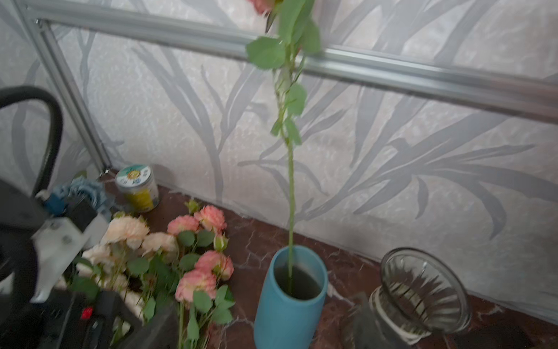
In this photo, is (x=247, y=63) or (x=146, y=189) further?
(x=146, y=189)

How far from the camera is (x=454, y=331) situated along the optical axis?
0.266 meters

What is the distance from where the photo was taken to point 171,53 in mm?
453

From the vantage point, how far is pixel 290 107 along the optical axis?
248mm

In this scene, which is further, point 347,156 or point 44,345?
point 347,156

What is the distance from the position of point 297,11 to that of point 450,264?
0.573m

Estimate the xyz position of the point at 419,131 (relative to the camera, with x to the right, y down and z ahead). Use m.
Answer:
(0.226, -0.065, 0.406)

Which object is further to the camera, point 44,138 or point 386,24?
point 44,138

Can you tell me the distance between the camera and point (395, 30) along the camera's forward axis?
0.336 meters

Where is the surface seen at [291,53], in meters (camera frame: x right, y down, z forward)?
(0.011, -0.108, 0.234)

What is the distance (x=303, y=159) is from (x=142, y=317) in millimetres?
399

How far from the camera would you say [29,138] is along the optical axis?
0.534 meters

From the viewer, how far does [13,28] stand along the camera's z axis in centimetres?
46.0

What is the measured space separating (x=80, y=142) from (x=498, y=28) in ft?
2.933

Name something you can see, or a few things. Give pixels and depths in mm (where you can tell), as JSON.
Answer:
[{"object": "blue vase", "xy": [289, 304], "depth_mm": 271}, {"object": "glass bowl", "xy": [424, 289]}, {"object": "tin", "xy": [137, 189], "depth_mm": 547}]

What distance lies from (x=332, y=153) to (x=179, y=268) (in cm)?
37.0

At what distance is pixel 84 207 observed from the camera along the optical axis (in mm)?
236

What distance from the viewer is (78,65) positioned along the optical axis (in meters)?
0.535
